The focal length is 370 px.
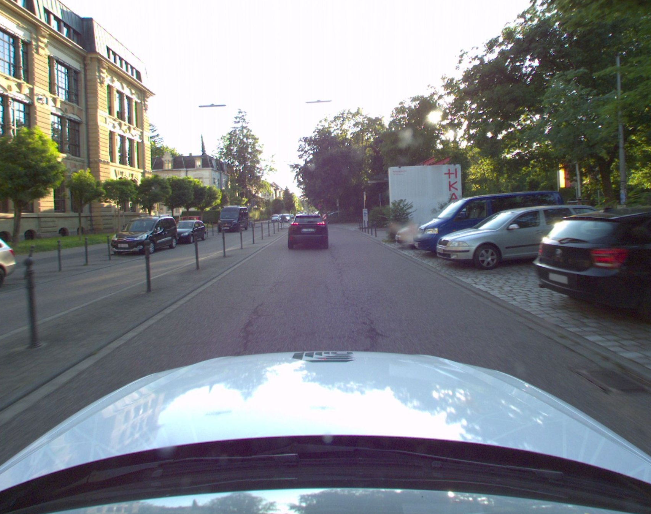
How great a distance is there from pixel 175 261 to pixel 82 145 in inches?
1052

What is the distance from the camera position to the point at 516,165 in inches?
1021

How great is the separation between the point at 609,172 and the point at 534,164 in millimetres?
4748

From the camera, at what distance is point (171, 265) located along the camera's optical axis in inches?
481

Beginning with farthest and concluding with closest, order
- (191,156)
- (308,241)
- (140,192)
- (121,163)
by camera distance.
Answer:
(191,156) → (121,163) → (140,192) → (308,241)

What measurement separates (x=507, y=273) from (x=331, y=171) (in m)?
40.6

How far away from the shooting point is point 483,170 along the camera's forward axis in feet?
177

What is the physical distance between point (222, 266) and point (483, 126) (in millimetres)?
20156

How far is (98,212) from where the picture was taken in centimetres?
3307

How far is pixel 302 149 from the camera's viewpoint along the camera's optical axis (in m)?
50.1

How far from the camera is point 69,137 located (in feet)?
106

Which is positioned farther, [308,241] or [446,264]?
[308,241]

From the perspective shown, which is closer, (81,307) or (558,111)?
(81,307)

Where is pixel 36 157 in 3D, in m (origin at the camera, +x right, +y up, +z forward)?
(-14.32, 4.87, 17.49)

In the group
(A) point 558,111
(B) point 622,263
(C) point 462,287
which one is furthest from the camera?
(A) point 558,111

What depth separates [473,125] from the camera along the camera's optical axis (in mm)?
24458

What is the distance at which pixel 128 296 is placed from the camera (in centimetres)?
709

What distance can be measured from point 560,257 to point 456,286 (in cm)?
243

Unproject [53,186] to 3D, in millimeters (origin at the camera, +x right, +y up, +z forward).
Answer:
(-14885, 3812, 19489)

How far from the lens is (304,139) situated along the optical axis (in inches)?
2000

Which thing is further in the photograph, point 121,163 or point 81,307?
point 121,163

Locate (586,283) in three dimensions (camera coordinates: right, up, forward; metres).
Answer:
(3.35, -0.31, 4.88)

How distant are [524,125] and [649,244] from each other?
26541 mm
